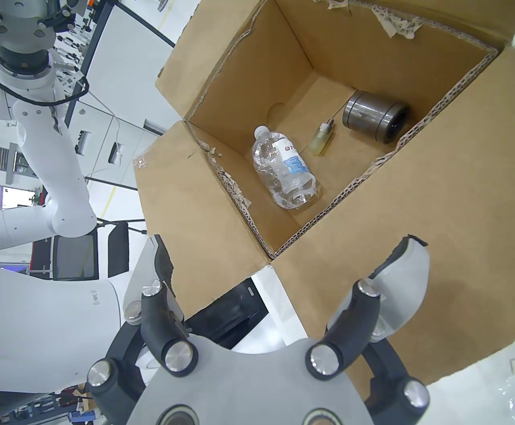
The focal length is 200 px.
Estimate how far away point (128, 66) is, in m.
0.683
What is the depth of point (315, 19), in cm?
23.2
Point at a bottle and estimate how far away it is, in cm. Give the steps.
Location: (284, 173)
Edges: (260, 178), (299, 155)
Size in the image = sqrt((299 - 260)^2 + (178 - 155)^2) = 45 px
Real size ≈ 8.1 cm
Distance = focal length * real size / size in the image = 200 * 8.1 / 45 = 36.0 cm
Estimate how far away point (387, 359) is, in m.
0.074
